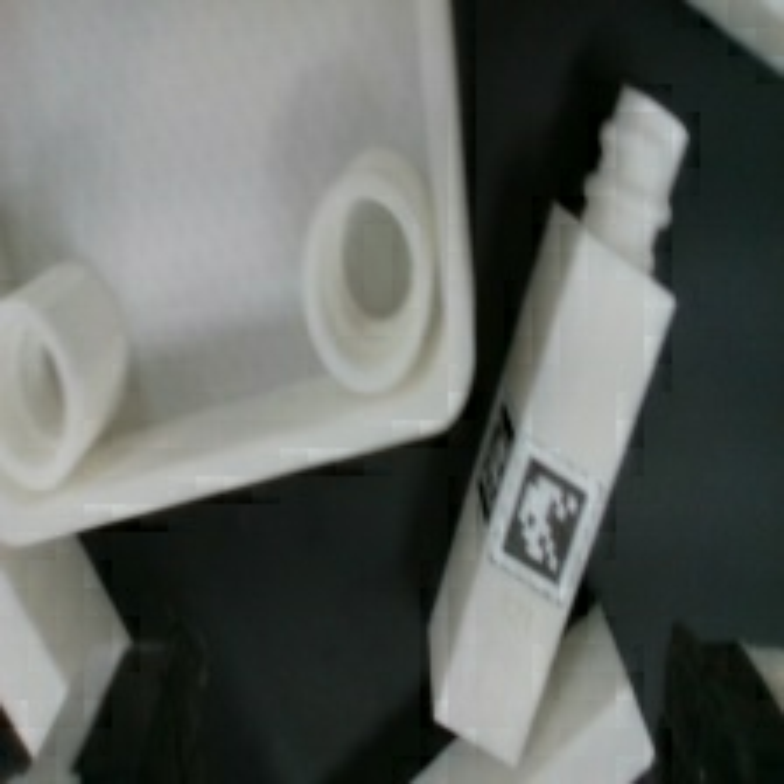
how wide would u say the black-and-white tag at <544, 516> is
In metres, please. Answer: around 0.030 metres
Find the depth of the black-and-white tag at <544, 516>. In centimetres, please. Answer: around 17.0 centimetres
